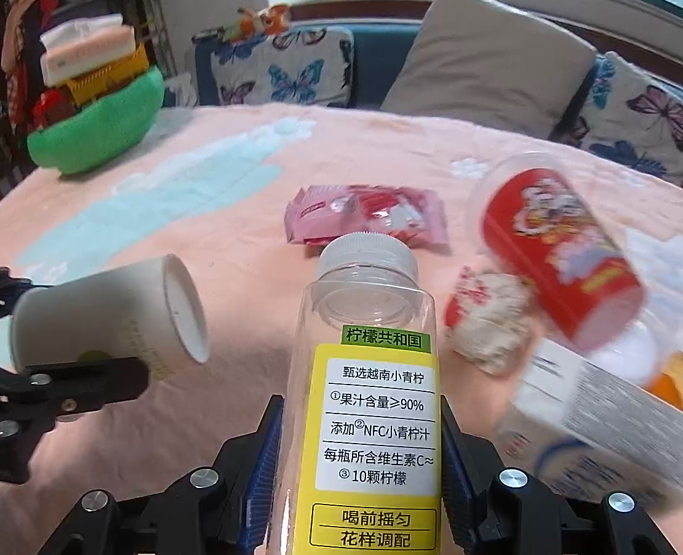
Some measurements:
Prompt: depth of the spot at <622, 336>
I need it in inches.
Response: 8.5 inches

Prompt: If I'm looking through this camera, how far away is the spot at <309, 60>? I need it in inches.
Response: 44.1 inches

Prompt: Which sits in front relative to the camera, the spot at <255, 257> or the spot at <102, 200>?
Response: the spot at <255, 257>

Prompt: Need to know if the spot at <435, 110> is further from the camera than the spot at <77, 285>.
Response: yes

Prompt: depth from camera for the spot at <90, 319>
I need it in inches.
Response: 5.2 inches

